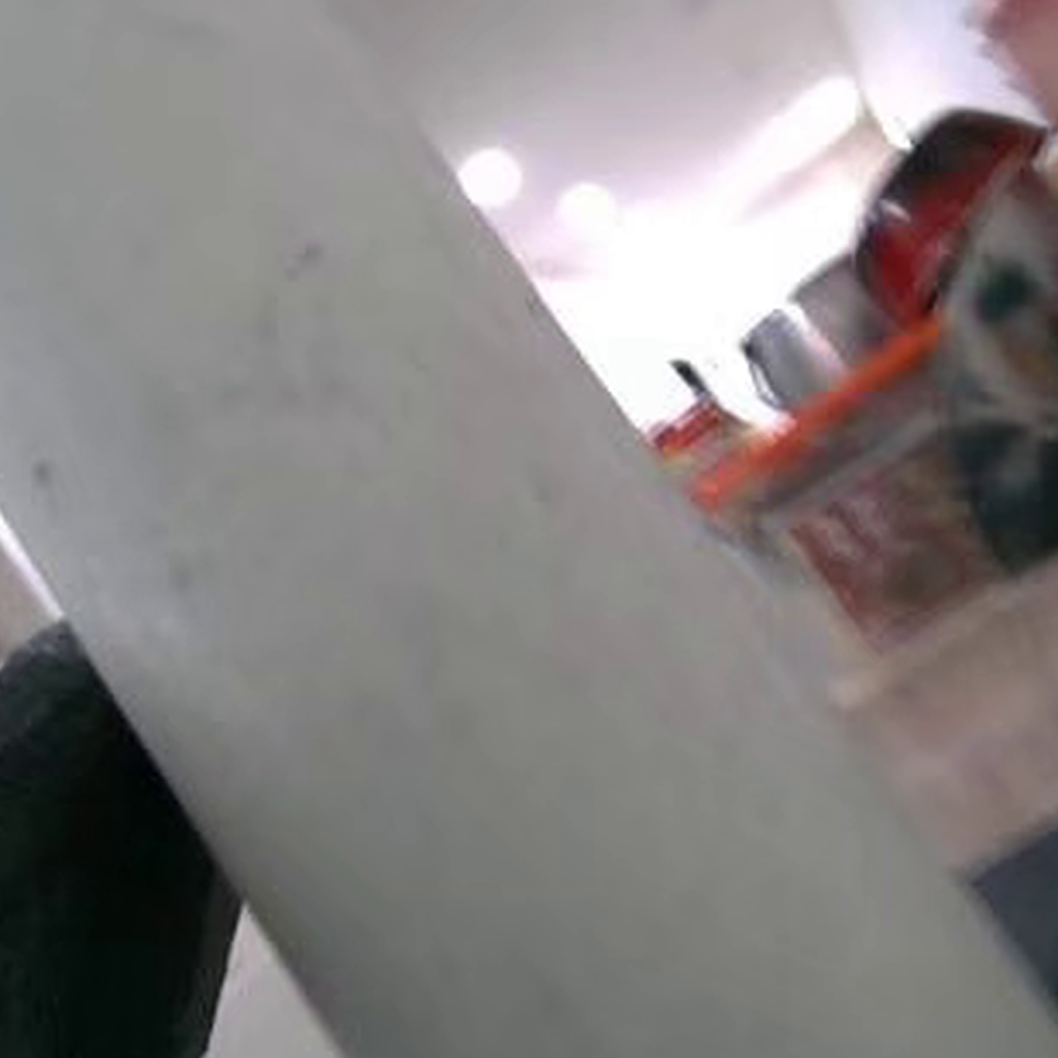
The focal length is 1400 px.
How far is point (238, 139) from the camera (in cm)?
6.7
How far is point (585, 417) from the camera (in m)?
0.07
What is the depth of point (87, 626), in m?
0.07
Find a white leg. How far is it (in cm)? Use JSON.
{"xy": [334, 513], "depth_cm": 6.5}
